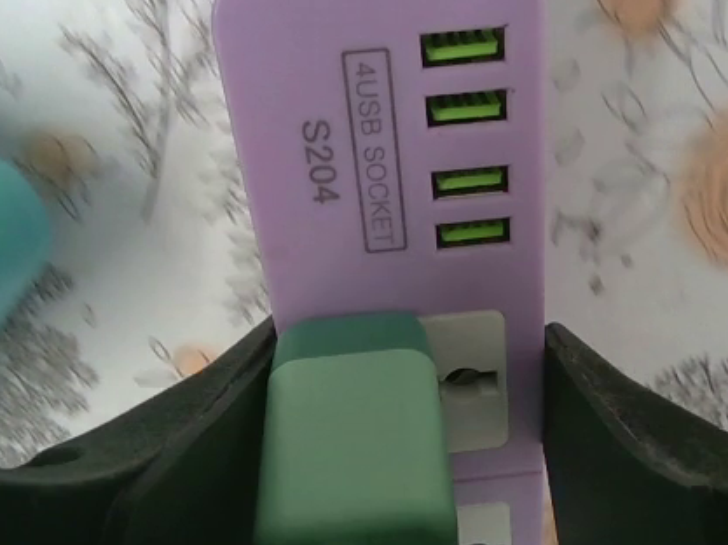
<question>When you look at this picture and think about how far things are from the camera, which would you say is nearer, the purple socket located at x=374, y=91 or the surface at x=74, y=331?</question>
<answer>purple socket located at x=374, y=91</answer>
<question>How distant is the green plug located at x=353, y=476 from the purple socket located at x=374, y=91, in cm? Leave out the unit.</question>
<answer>5.7</answer>
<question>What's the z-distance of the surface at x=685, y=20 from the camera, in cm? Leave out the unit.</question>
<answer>13.3</answer>
